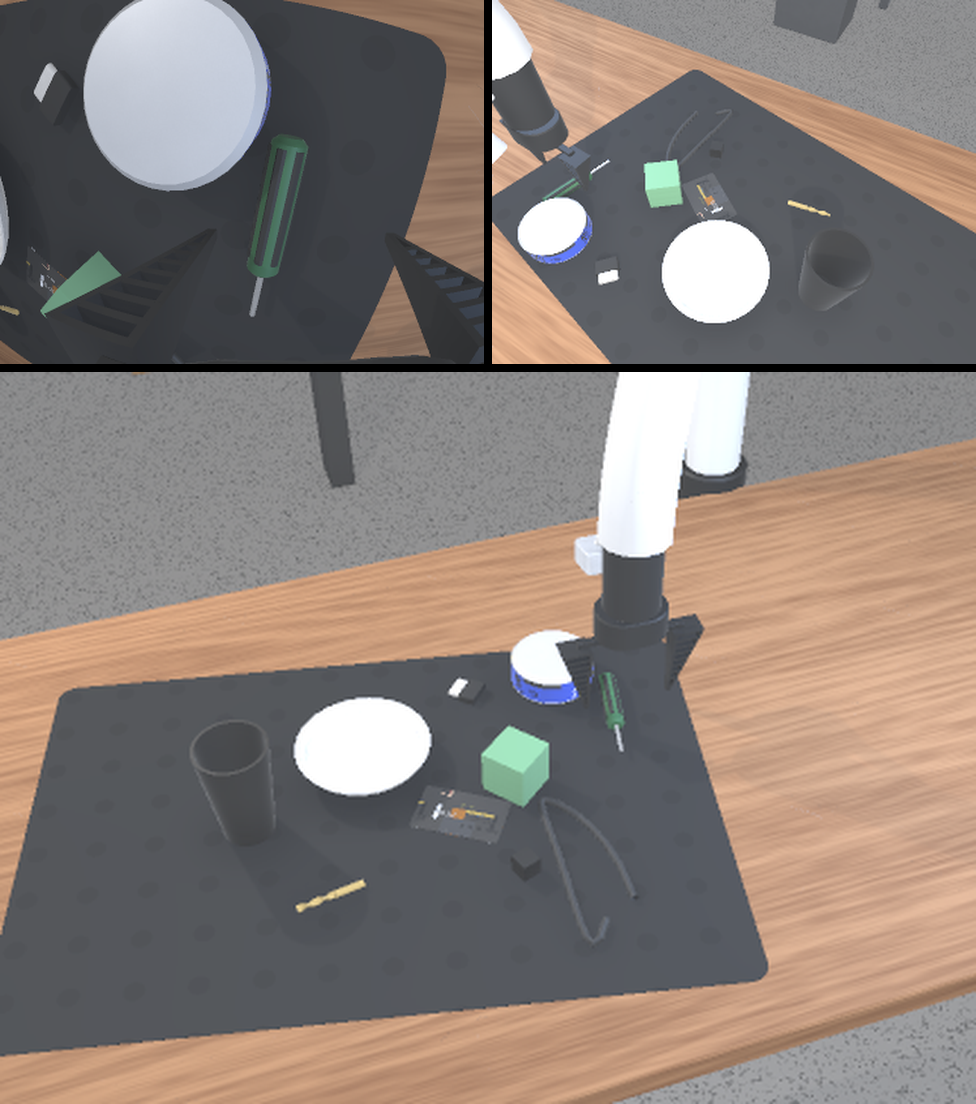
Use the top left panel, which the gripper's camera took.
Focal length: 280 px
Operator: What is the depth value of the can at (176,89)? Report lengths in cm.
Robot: ~10.2 cm
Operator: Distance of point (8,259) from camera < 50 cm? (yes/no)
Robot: yes
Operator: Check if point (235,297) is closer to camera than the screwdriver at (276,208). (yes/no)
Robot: no
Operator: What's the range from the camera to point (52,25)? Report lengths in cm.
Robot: ~13.6 cm
